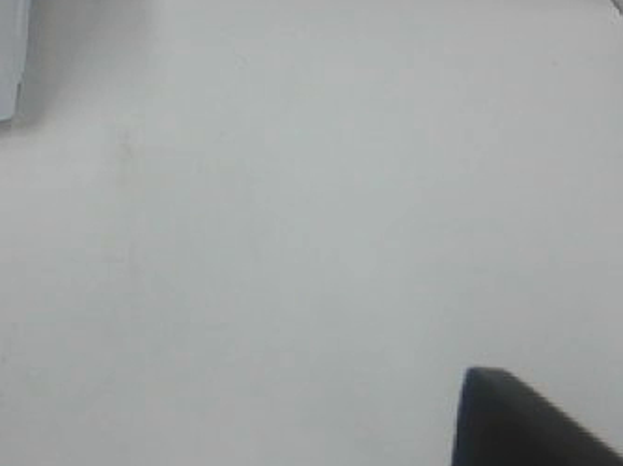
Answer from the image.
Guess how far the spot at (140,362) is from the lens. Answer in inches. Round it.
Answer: 17
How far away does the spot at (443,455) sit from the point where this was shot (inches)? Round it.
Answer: 16
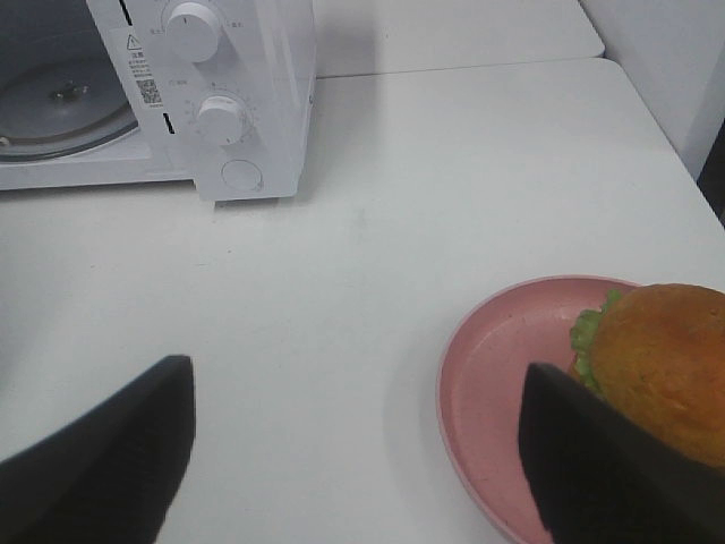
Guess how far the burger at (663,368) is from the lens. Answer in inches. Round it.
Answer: 11
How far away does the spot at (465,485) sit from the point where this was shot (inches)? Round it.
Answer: 13
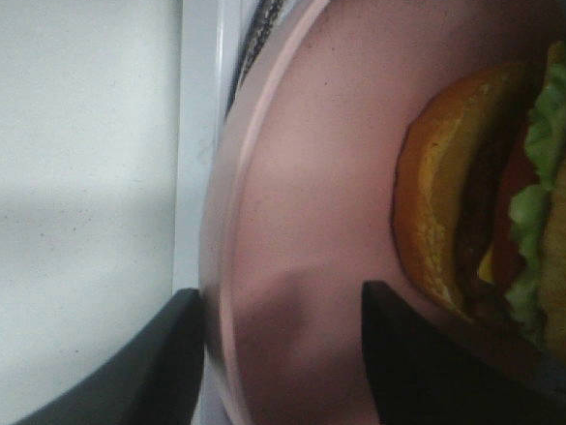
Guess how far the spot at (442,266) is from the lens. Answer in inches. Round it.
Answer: 7
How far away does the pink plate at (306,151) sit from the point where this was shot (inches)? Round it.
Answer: 6
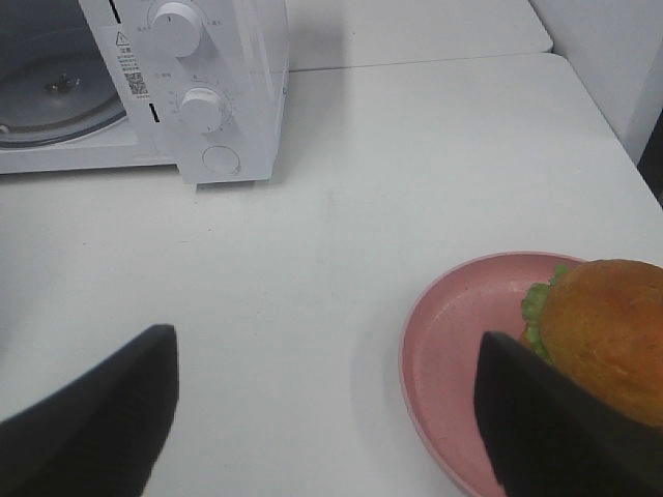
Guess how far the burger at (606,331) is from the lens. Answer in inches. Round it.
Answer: 11
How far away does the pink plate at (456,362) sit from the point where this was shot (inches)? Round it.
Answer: 15
